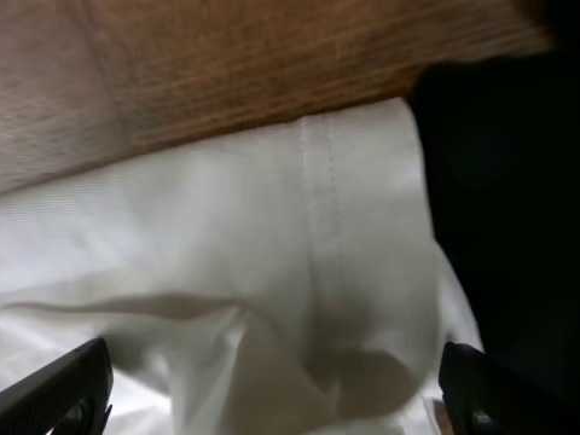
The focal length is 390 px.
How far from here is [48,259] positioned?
4.45 inches

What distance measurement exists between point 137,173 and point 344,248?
0.197 feet

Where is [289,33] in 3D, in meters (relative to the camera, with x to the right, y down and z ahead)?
(0.000, -0.046, 0.096)

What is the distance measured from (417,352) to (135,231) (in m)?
0.09

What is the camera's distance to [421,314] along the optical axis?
0.350 feet

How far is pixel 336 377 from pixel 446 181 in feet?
0.20

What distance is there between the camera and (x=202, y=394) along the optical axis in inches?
4.27

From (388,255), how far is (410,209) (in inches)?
0.53

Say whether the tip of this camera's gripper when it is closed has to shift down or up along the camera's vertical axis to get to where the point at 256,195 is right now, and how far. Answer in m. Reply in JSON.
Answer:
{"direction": "up", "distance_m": 0.041}

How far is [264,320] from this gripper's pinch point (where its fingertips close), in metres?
0.02

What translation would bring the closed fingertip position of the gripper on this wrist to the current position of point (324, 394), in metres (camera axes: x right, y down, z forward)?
(0.011, 0.015, 0.016)

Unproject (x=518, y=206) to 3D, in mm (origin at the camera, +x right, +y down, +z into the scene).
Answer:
(59, -3, 101)

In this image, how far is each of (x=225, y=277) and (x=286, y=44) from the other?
0.209 ft

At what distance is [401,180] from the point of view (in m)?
0.10

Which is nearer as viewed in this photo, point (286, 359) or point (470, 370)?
point (470, 370)

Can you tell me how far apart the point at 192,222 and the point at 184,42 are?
1.82 inches

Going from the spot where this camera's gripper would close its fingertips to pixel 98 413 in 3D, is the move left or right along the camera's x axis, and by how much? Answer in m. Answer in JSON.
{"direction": "left", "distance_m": 0.042}

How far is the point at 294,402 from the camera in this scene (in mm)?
108

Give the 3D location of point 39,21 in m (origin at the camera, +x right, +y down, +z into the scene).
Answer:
(-0.063, -0.049, 0.096)

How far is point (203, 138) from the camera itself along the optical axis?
0.10 metres

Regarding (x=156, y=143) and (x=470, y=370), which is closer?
(x=470, y=370)

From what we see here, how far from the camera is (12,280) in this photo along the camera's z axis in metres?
0.12

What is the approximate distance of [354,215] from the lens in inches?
4.10

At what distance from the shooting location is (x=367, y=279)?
0.11 m
